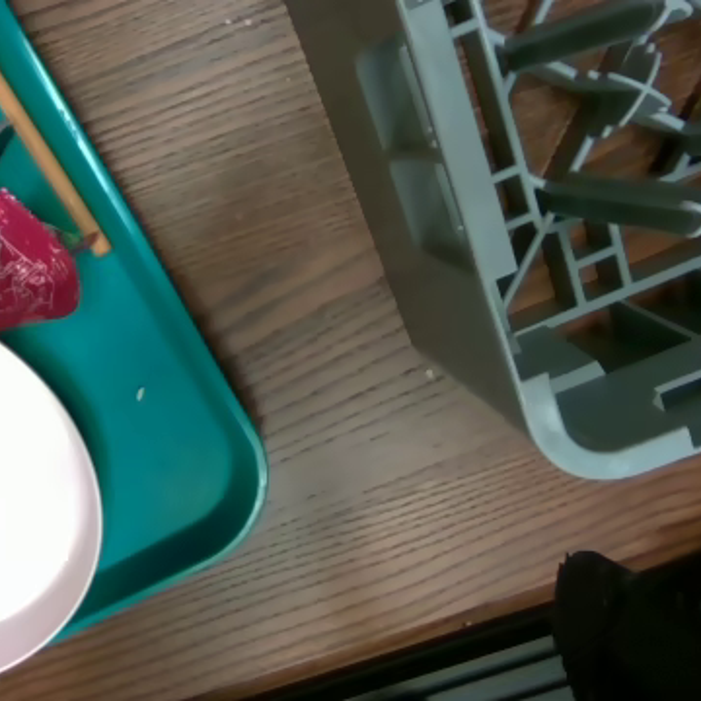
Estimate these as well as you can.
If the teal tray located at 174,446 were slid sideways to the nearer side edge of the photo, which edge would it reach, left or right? left
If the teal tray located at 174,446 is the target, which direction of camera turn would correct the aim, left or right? left
